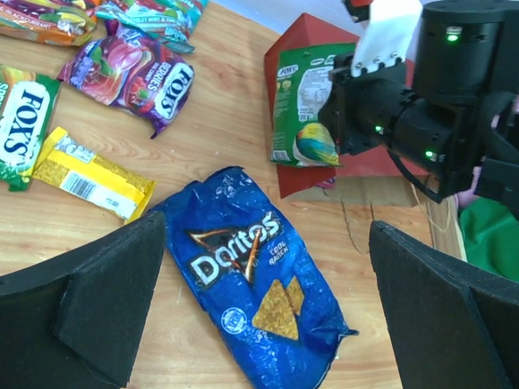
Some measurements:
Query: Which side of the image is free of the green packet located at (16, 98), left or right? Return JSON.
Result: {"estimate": "right"}
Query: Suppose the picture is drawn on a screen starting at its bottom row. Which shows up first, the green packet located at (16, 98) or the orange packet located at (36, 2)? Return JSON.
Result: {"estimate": "the green packet"}
